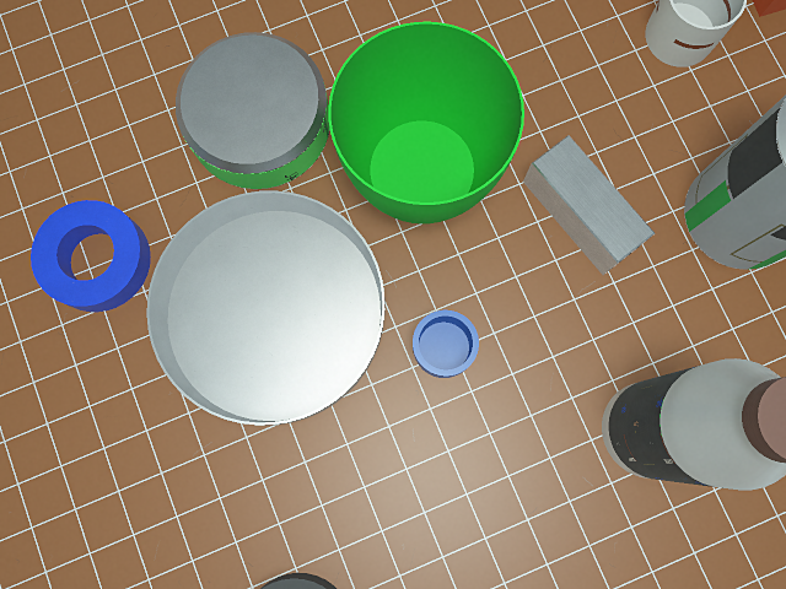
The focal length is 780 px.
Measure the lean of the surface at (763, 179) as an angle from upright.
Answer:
Roughly 0 deg
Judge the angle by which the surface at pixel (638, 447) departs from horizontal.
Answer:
Roughly 90 deg
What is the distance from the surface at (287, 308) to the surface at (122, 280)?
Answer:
Roughly 9 centimetres
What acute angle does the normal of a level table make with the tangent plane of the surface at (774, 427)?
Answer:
Roughly 90 deg
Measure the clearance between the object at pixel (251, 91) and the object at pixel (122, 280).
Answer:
Roughly 5 centimetres
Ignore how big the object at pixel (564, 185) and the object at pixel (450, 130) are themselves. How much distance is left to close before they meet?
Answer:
Roughly 2 centimetres
